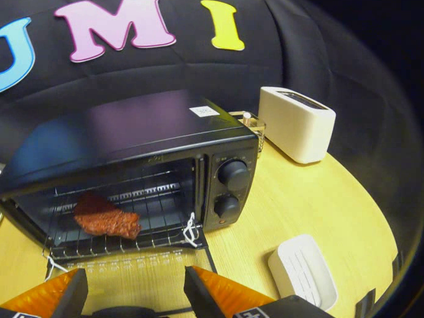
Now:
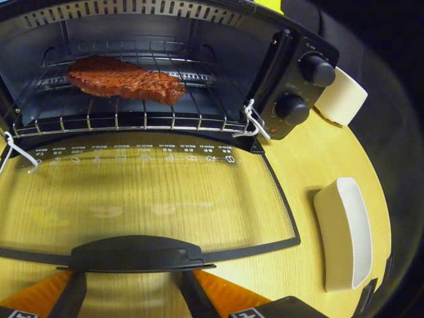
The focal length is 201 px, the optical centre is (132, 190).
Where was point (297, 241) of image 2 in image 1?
hidden
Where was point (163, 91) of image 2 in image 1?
[127, 233]
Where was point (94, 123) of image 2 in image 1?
[95, 251]
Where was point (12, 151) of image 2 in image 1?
[54, 266]
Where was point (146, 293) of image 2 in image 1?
out of view
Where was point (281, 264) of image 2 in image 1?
hidden
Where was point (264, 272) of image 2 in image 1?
out of view
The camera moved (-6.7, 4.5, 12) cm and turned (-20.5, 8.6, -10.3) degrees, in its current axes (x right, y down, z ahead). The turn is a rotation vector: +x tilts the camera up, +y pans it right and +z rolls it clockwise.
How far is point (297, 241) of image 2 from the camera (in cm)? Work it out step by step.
In image 1: hidden, so can't triangulate
Depth by eye ≈ 14.2 cm
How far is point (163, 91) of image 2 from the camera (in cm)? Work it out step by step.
In image 1: (127, 233)
Lens distortion: too large to triangulate
Depth by eye ≈ 12.8 cm
